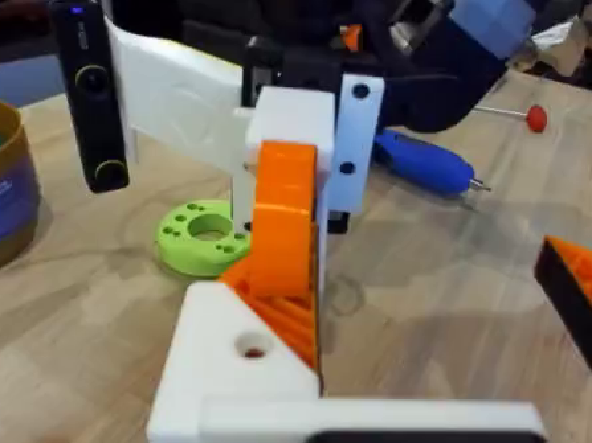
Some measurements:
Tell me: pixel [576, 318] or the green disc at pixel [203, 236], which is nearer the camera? pixel [576, 318]
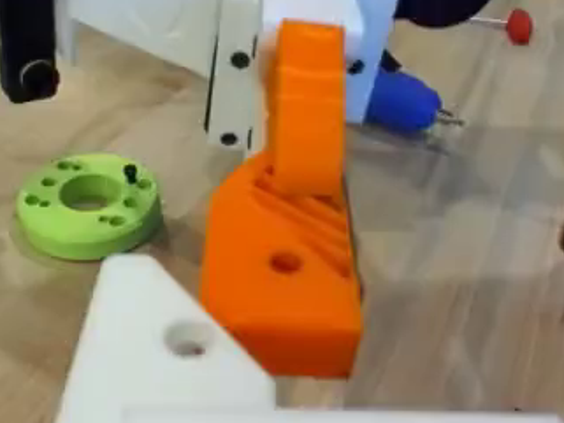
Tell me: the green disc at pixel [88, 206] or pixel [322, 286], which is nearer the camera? pixel [322, 286]
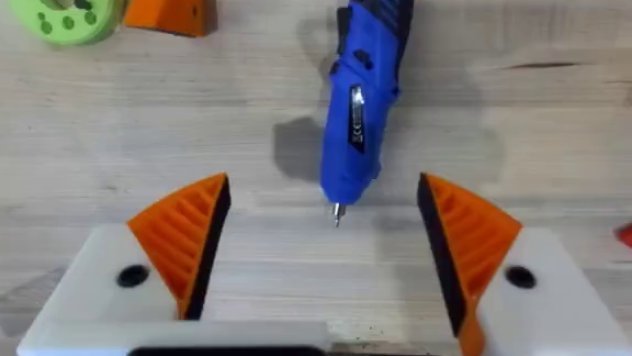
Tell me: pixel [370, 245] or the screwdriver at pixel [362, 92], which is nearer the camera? the screwdriver at pixel [362, 92]
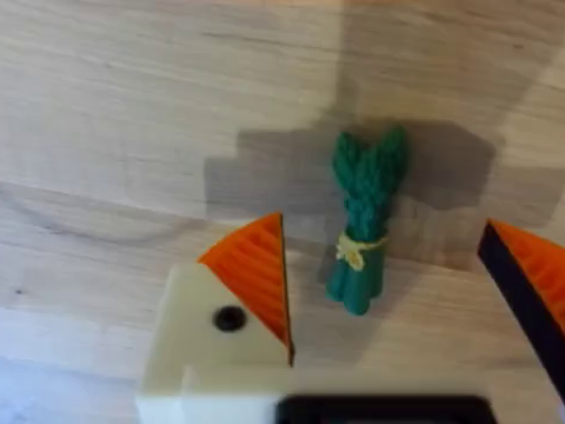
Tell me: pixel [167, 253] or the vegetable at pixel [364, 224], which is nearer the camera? the vegetable at pixel [364, 224]
